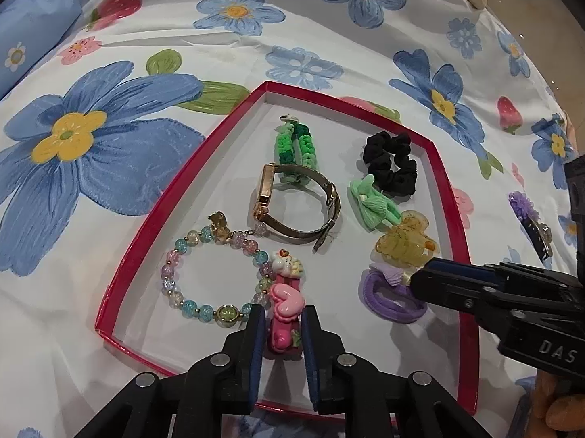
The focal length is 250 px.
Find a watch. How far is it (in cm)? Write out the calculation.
Location: (261, 209)
Edge pixels: (260, 181), (335, 222)
Size in the image = √((335 - 260)² + (222 - 181)²) = 85 px
Actual size ≈ 5.7 cm
Depth = focal length · actual size / size in the image = 250 · 5.7 / 85 = 16.8 cm
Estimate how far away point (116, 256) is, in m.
0.12
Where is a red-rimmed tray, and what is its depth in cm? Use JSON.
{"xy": [128, 267], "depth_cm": 11.0}
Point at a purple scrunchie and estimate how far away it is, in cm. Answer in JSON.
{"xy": [384, 307], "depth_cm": 14.6}
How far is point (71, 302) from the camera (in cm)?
10.0
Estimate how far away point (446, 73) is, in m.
0.35
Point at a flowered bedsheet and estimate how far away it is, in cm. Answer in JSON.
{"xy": [84, 145], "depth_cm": 15.1}
